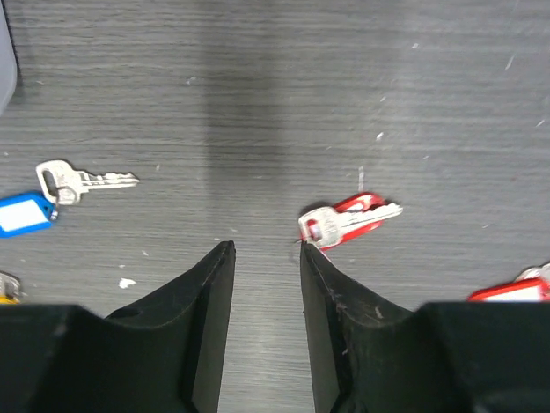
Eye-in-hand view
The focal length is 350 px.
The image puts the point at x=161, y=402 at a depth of 6.4 cm.
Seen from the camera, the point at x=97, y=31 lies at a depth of 15.1 cm.
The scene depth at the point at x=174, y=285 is 9.6 cm.
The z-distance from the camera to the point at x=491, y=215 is 18.5 cm.
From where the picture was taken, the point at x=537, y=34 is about 14.8 cm away.
